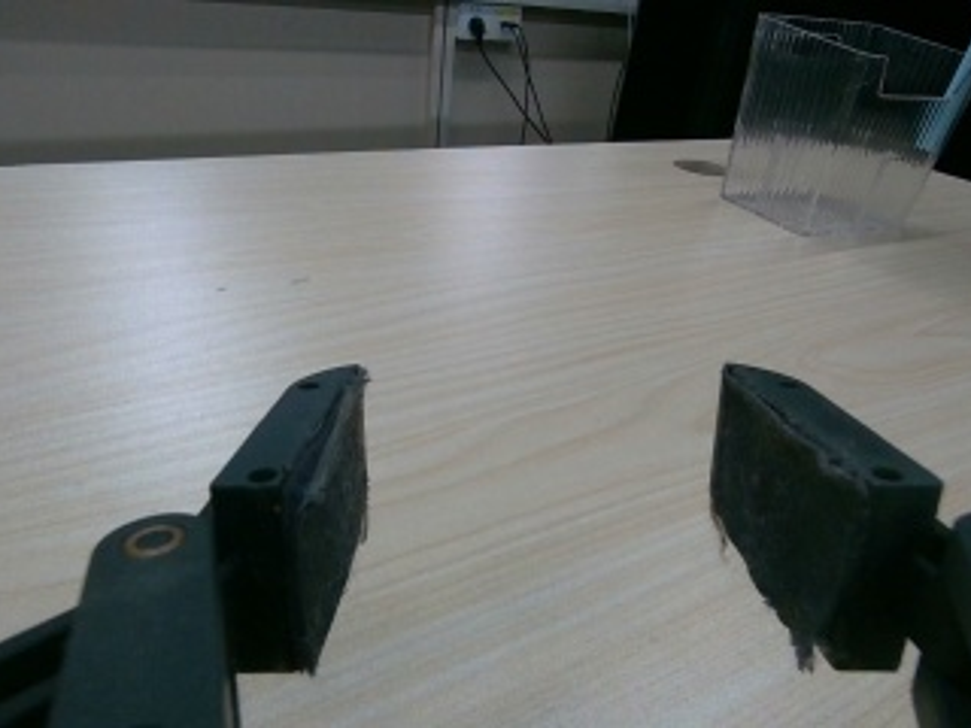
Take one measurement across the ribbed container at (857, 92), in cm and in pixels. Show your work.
True size ≈ 12.2 cm
Edges: (741, 104), (938, 154)
Apparent size = √((938 - 741)² + (154 - 104)²) = 203 px
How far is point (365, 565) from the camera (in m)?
0.16
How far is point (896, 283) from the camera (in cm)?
36.2
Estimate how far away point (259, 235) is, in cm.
32.9
